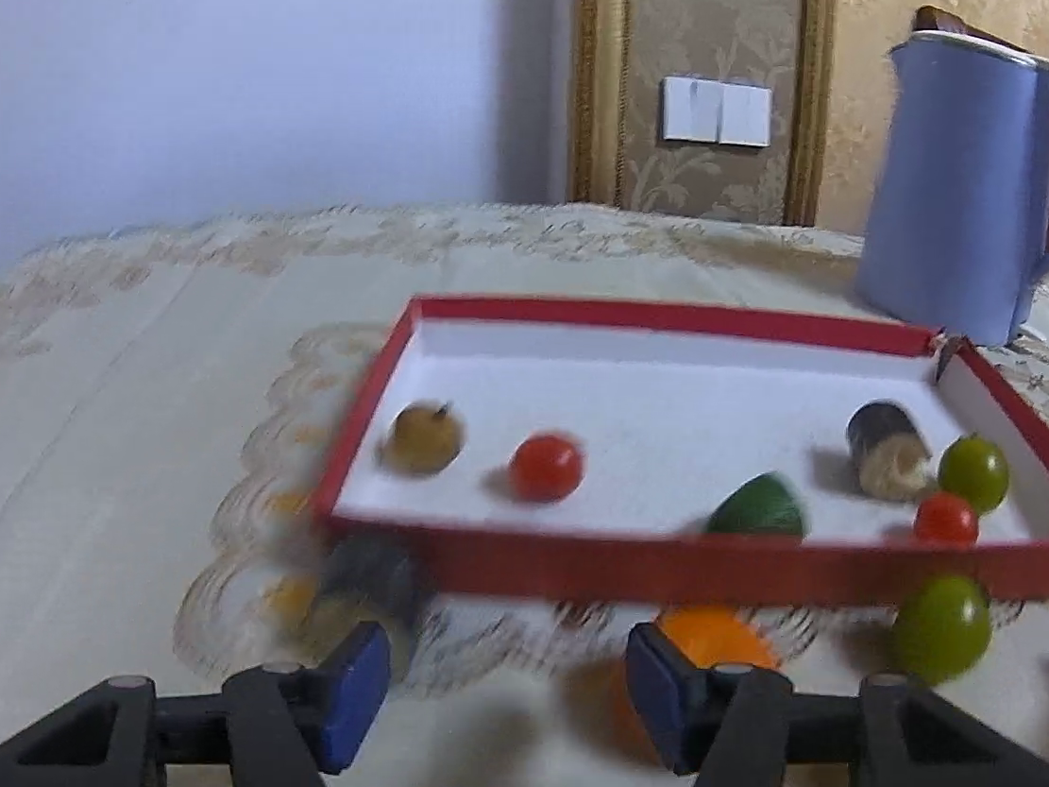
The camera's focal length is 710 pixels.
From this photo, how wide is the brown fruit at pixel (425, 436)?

0.028 m

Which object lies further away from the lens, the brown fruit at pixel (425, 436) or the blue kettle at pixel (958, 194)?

The blue kettle

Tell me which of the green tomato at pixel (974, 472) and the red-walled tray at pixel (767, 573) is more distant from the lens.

The green tomato

